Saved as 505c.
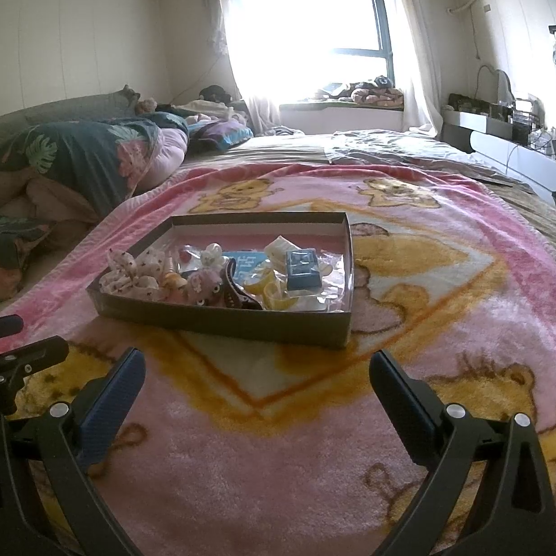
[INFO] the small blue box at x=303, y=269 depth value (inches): 10
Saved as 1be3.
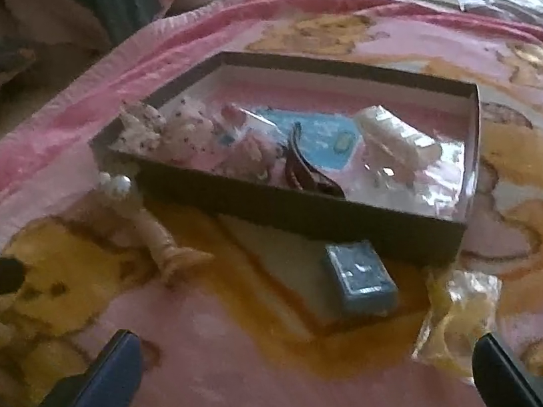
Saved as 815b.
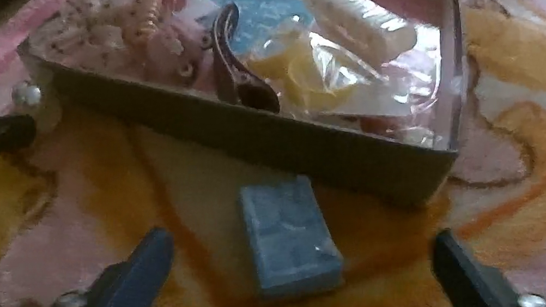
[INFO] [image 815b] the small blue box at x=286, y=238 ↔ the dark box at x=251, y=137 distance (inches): 2
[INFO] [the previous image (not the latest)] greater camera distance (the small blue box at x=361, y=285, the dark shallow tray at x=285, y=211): dark shallow tray
